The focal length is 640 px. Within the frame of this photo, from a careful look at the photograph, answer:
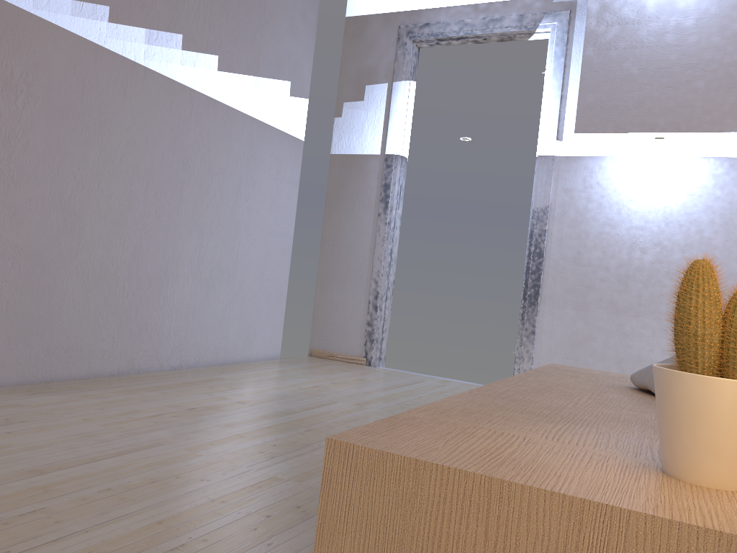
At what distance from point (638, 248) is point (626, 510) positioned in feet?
9.51

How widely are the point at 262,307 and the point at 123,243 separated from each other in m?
1.06

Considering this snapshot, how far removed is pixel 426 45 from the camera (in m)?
3.94

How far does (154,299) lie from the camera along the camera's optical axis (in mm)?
2862

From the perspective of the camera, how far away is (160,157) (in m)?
2.82

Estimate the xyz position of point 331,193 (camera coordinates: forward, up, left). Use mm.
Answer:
(4106, 535, 238)

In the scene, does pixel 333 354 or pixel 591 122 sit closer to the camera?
pixel 591 122

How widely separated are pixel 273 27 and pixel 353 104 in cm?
79

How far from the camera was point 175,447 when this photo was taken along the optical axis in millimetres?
1744

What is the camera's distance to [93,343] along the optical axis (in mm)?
2587

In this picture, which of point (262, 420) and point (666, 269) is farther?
point (666, 269)

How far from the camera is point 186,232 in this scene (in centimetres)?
300

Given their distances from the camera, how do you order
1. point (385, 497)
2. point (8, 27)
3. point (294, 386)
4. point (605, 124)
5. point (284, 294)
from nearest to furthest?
point (385, 497)
point (8, 27)
point (294, 386)
point (605, 124)
point (284, 294)

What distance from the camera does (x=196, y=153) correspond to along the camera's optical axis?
302 cm

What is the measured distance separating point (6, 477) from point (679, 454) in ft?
4.36

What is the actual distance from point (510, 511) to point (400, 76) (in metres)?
3.57

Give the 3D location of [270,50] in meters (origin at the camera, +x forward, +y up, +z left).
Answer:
(3.45, 1.22, 0.53)

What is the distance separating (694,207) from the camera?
125 inches

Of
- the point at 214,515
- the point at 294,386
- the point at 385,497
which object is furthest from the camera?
the point at 294,386

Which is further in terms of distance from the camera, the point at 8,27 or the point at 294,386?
the point at 294,386

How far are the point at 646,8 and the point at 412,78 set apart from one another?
137 centimetres

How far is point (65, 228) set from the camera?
2.42 metres

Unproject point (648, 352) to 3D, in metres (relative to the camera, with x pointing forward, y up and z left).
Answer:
(3.23, -0.38, -1.41)
